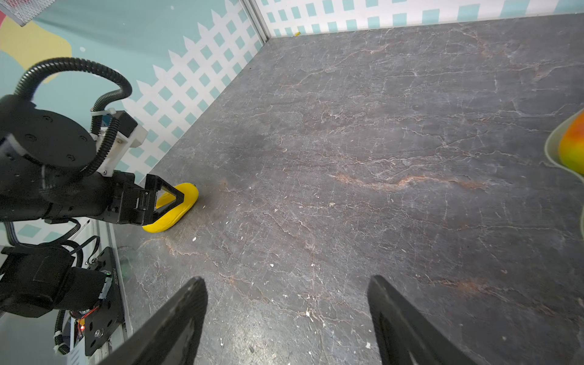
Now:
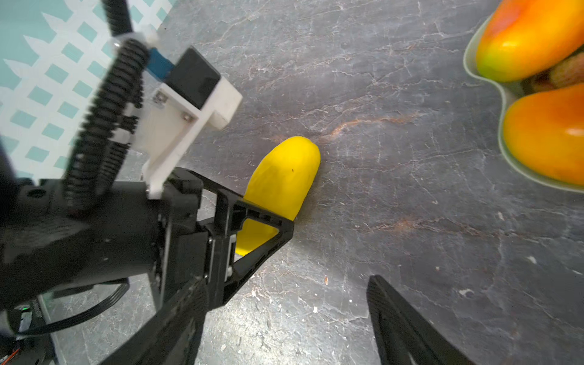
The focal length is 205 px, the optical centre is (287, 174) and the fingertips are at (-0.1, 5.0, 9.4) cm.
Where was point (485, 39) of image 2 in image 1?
[570, 136]
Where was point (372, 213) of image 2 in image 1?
[434, 266]
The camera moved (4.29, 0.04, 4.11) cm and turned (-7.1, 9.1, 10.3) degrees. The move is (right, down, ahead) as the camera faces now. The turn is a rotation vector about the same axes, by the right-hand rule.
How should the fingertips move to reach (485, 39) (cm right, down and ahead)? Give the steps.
In image 1: (570, 136)
Lens distortion: small, but non-square pixels can throw off triangulation
Depth by eye ≈ 12.4 cm
Right of the camera ≈ 12.1 cm
Down from the camera ≈ -7.7 cm
Offset = (right, down, depth) - fingertips = (12.1, -7.7, 12.4) - (-0.1, 5.0, 9.4) = (12.2, -12.7, 3.0) cm
Would closing now pinch that exact spot? no
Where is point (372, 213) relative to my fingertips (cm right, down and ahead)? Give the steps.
In image 1: (434, 266)
Lens distortion: small
Corrected for the turn = (434, 266) rotated by (7.1, -9.1, -10.3) degrees = (395, 209)
Parallax in x = 395 - 372 = 23 px
Pixels from centre = 395 - 287 = 108 px
Depth = (focal length × move right - pixels from centre × move ahead) / parallax = (205 × 4.29 - 108 × 4.11) / 23 = (879.45 - 443.88) / 23 = 435.57 / 23 = 18.9 cm
Right of the camera ≈ 7.9 cm
Down from the camera ≈ 3.4 cm
Offset = (right, down, depth) - fingertips = (7.9, 3.4, 18.9) - (-0.1, 5.0, 9.4) = (8.0, -1.6, 9.5) cm
Would closing now pinch that exact spot? no
